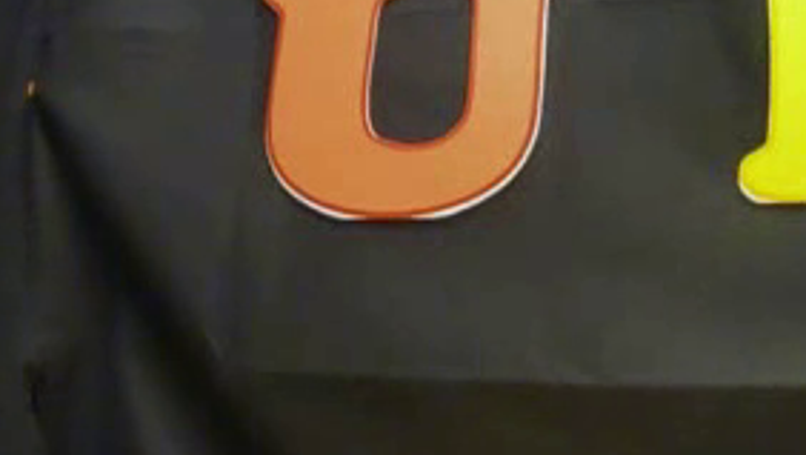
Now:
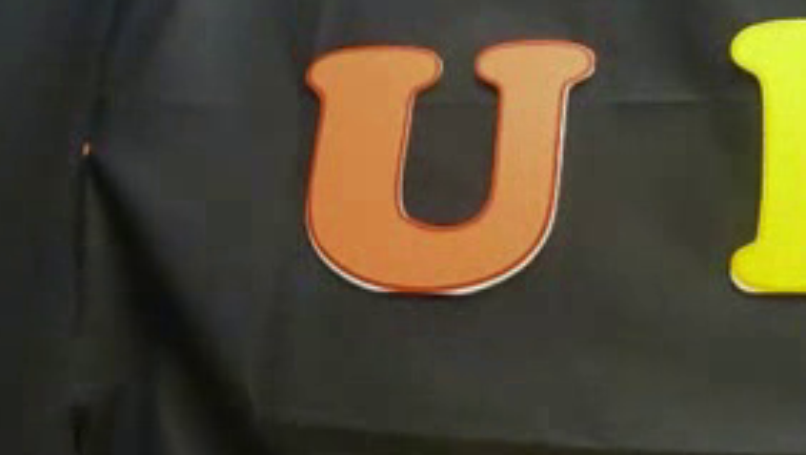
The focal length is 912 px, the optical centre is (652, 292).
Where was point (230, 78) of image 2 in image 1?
[181, 2]
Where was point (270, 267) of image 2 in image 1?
[229, 200]
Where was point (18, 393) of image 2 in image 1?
out of view
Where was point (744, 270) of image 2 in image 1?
[754, 178]
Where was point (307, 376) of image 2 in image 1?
[275, 318]
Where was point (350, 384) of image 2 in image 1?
[322, 325]
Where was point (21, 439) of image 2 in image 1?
out of view
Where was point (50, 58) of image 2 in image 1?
out of view
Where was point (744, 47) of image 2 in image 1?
out of view
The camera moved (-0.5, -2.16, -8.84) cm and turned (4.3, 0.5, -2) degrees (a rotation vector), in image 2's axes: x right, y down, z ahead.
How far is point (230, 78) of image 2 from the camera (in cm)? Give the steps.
Match in image 1: (181, 2)
Lens distortion: too large to triangulate
Depth ≈ 85.4 cm
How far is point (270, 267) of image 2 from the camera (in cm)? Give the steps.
Match in image 1: (229, 200)
Lens distortion: too large to triangulate
Depth ≈ 84.4 cm
